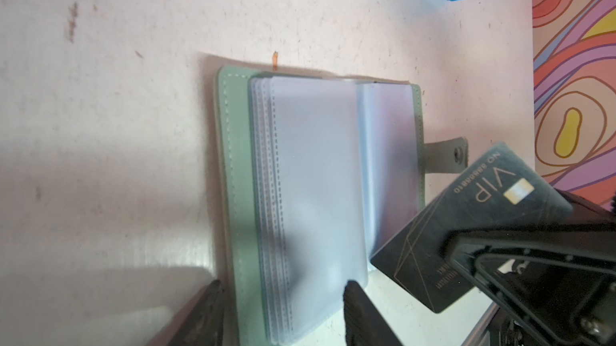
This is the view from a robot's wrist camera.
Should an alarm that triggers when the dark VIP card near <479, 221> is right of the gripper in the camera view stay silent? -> no
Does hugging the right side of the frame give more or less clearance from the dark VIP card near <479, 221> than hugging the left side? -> less
